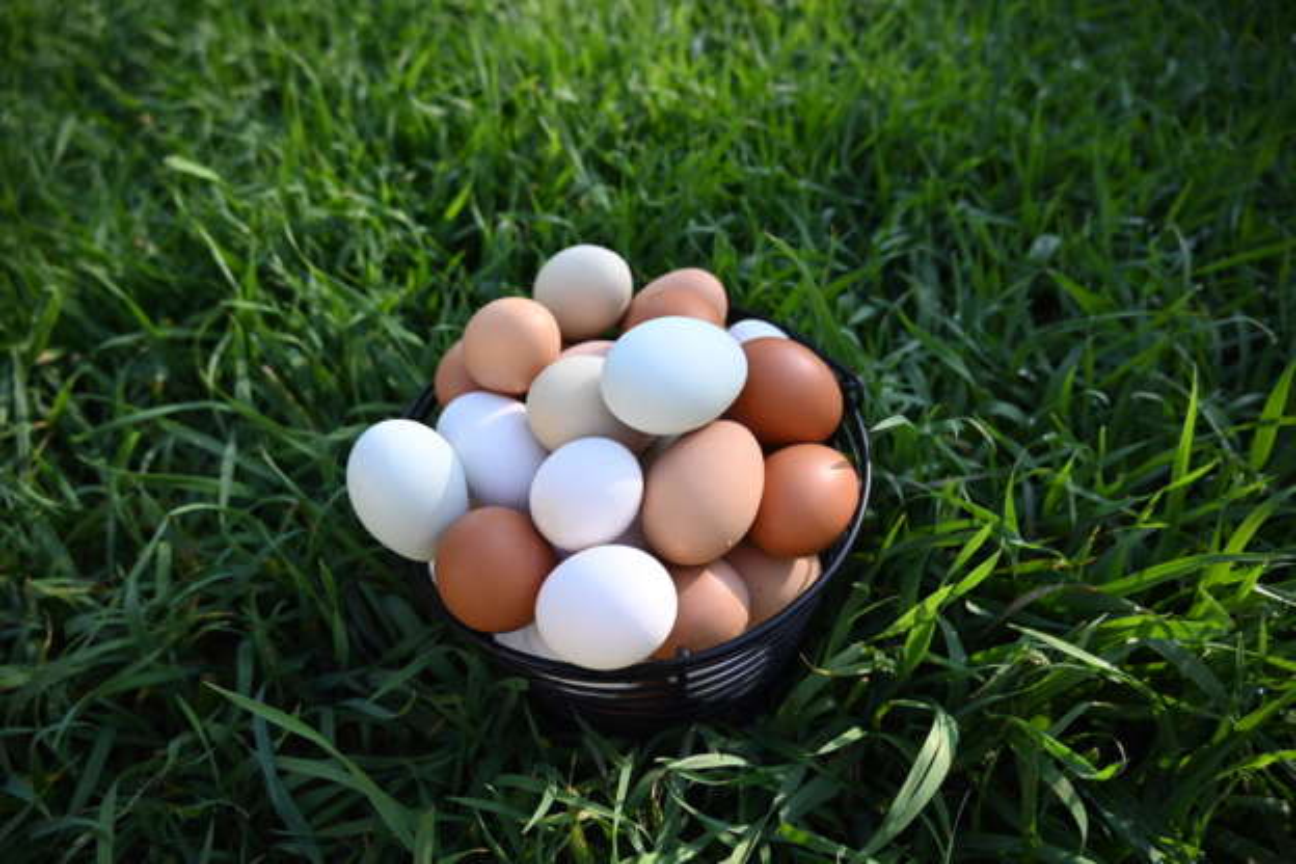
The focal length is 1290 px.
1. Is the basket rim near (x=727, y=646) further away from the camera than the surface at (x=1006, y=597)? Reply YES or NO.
NO
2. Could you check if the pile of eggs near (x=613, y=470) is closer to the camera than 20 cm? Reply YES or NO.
NO
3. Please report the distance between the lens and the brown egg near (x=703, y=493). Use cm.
48.7 cm
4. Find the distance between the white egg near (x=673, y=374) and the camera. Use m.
0.493 m
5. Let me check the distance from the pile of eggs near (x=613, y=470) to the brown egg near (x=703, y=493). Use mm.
36 mm
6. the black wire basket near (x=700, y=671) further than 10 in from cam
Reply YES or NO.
YES
